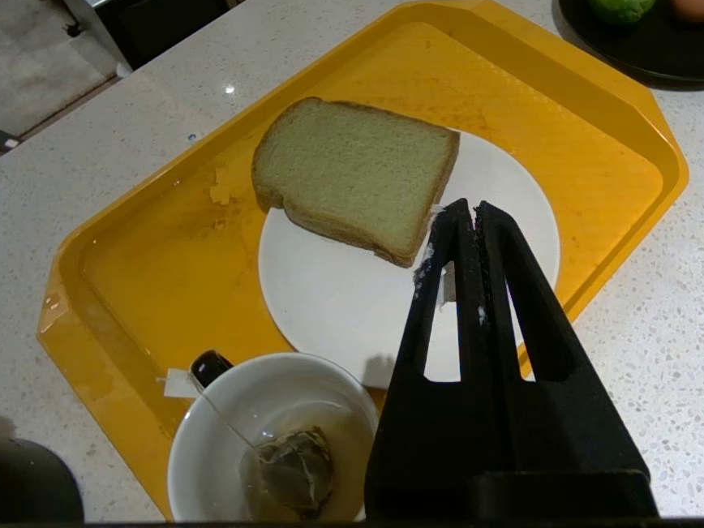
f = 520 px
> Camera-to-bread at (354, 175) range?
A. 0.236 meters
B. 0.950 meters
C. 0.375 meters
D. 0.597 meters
C
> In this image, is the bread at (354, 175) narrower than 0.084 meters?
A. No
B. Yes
A
